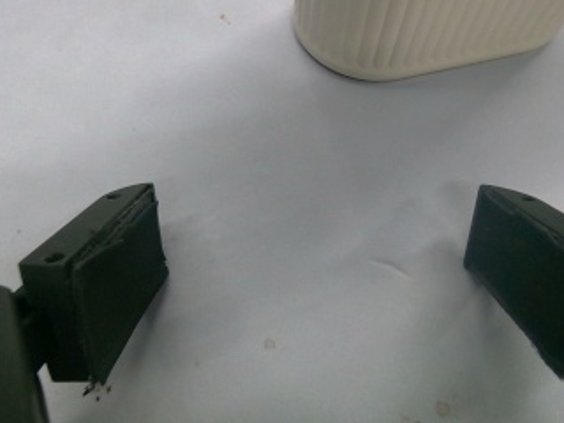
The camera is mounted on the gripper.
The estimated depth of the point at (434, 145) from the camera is 0.118 m.
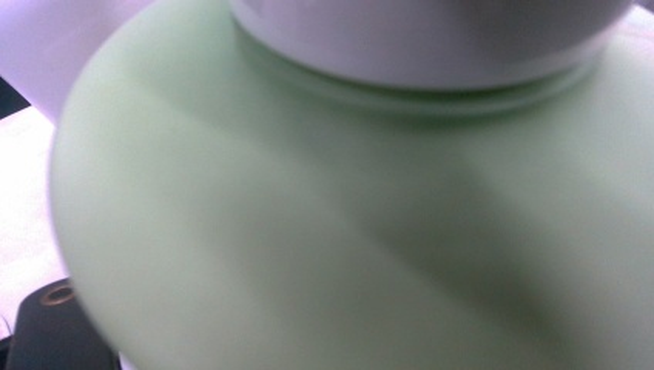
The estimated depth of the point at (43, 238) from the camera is 0.247 m.
